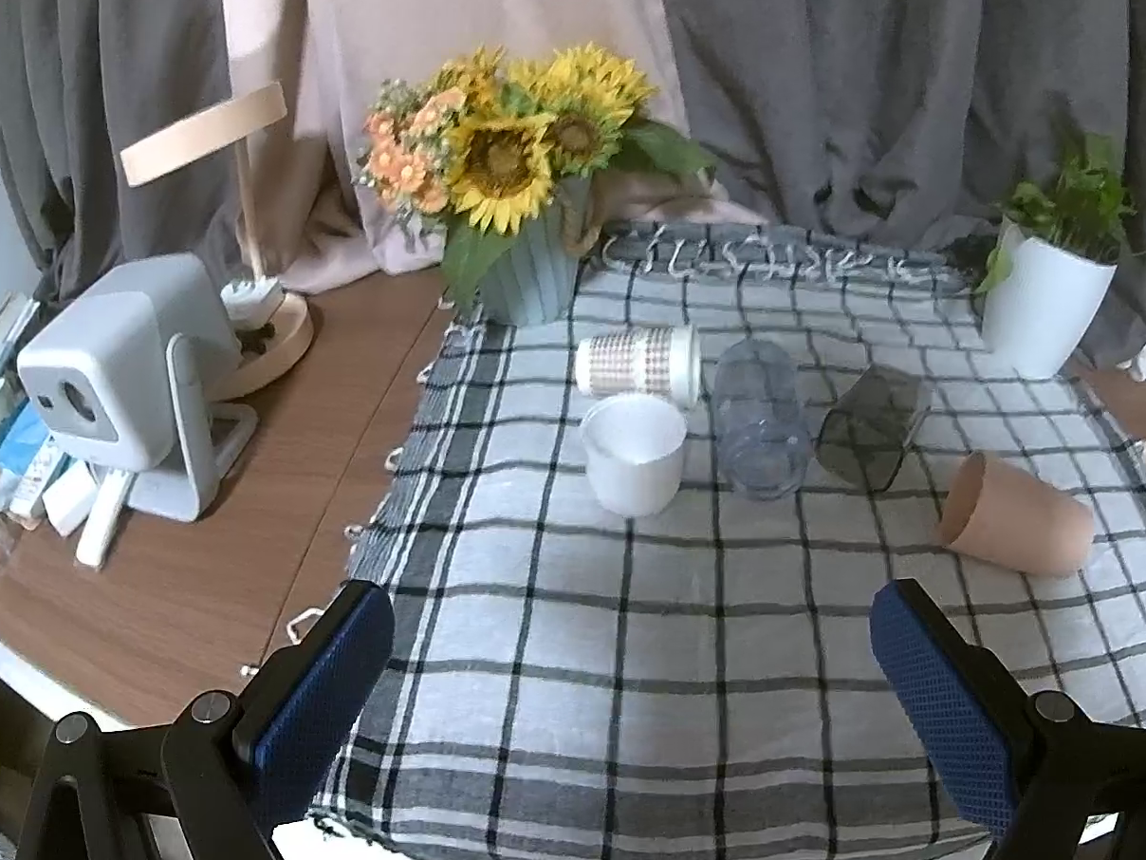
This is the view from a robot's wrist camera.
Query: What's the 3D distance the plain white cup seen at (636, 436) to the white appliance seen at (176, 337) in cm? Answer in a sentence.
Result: A string stretched from the plain white cup seen at (636, 436) to the white appliance seen at (176, 337) would measure 35.5 centimetres.
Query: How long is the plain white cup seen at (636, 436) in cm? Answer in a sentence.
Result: The actual length of the plain white cup seen at (636, 436) is close to 8.5 centimetres.
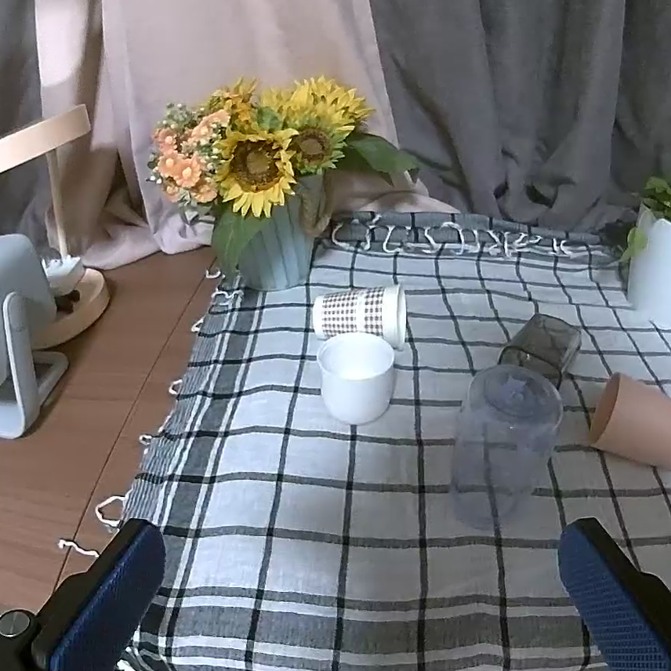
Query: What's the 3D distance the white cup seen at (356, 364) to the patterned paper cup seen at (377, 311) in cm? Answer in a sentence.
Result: A string stretched from the white cup seen at (356, 364) to the patterned paper cup seen at (377, 311) would measure 7.7 centimetres.
